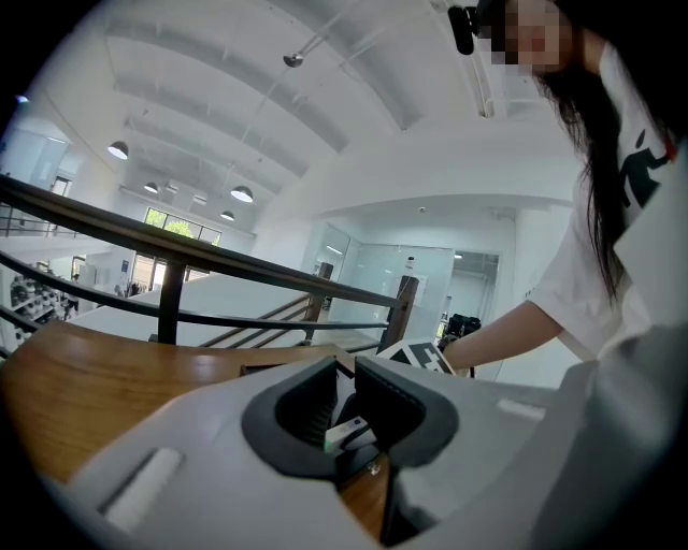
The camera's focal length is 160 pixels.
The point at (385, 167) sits 2013 mm from the camera.
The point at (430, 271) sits 3149 mm from the camera.
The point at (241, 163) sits 3324 mm from the camera.
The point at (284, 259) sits 3688 mm from the camera.
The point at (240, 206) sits 4700 mm from the camera.
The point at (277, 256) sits 3929 mm from the camera.
